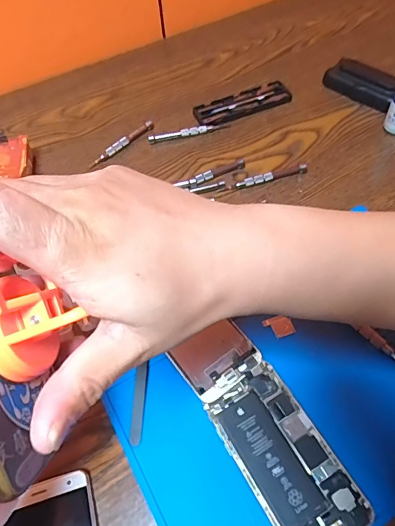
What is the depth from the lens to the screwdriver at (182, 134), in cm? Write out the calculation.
Edge pixels: (147, 140), (227, 125)
Physical size across the view: about 10.2 cm
Apparent size = sqrt((227 - 147)^2 + (140 - 125)^2) = 81 px
Focal length: about 420 px
Depth = focal length * physical size / apparent size = 420 * 10.2 / 81 = 52.9 cm
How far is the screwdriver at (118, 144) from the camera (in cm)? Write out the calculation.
Edge pixels: (91, 166), (153, 123)
Physical size across the view: about 9.5 cm
Apparent size = sqrt((153 - 91)^2 + (166 - 123)^2) = 75 px
Depth = focal length * physical size / apparent size = 420 * 9.5 / 75 = 53.2 cm
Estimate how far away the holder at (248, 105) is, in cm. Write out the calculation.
Edge pixels: (196, 120), (288, 90)
Physical size across the view: about 12.9 cm
Apparent size = sqrt((288 - 196)^2 + (120 - 90)^2) = 97 px
Depth = focal length * physical size / apparent size = 420 * 12.9 / 97 = 55.9 cm
